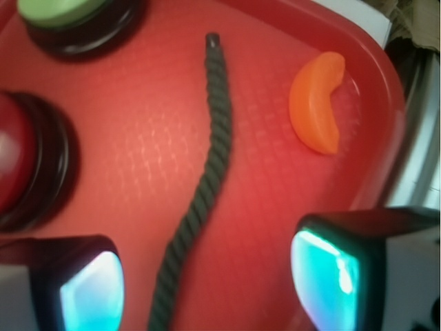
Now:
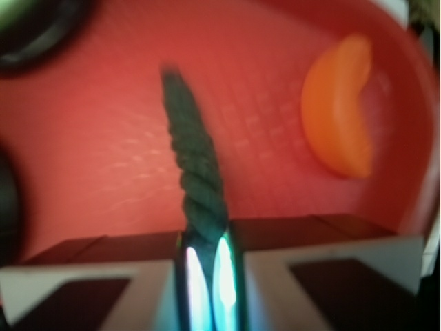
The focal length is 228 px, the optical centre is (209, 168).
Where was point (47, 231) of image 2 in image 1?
[93, 178]
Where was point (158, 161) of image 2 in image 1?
[182, 132]
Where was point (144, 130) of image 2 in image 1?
[173, 110]
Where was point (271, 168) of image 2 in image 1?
[263, 143]
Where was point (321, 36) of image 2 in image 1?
[309, 50]
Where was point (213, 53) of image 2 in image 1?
[228, 57]
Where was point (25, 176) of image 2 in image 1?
[80, 137]
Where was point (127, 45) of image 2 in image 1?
[164, 47]
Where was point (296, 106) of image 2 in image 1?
[286, 100]
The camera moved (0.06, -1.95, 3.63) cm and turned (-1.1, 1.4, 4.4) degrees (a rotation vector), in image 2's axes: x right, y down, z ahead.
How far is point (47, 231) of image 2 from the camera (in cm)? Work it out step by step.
In image 1: (93, 178)
Lens distortion: too large to triangulate
Depth ≈ 9.9 cm
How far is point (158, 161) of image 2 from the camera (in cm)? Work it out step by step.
In image 1: (182, 132)
Lens distortion: small
Without the rotation = (182, 132) rotated by (1.1, -1.4, -4.4) degrees = (173, 130)
Parallax in y = 130 - 161 = -31 px
Pixels from centre = 130 - 168 = -38 px
Depth = (focal length * move down - pixels from centre * move ahead) / parallax = (228 * (-1.95) - (-38) * 3.63) / (-31) = (-444.6 - (-137.94)) / (-31) = -306.66 / (-31) = 9.9 cm
